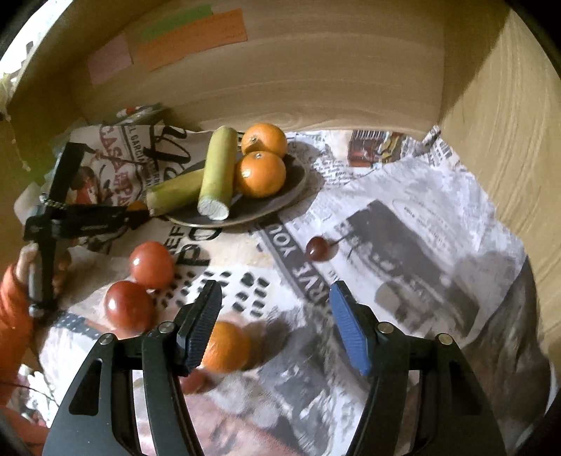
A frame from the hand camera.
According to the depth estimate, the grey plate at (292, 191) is 247 mm from the camera.
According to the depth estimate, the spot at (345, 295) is 98 mm from the camera.
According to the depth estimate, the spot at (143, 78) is 286 mm from the camera.
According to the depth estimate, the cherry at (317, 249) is 189 mm from the camera.
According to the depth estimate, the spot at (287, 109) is 322 mm from the camera.
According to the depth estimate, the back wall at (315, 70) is 262 mm from the camera.
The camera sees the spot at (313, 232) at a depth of 218 mm.
